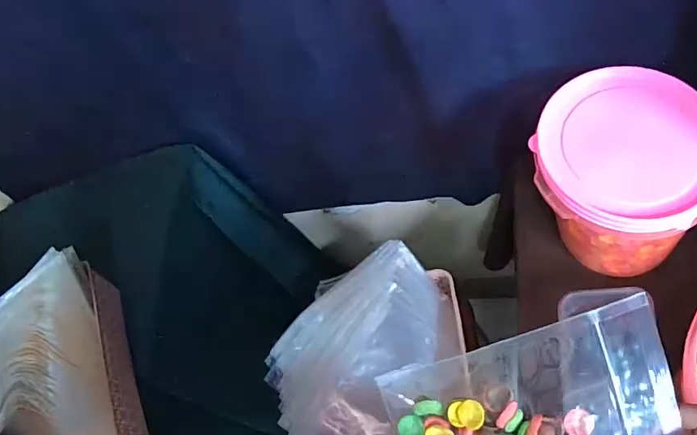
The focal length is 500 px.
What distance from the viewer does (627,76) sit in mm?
467

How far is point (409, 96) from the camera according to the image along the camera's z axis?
67.5 cm

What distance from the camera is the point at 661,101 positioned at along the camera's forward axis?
1.442 feet

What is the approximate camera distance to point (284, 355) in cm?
66.9

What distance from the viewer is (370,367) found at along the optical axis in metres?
0.668

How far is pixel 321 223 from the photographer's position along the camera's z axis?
3.438 ft

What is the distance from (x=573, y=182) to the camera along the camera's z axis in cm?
45.0

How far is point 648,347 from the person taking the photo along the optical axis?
254 mm

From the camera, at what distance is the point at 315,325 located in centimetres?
68.6
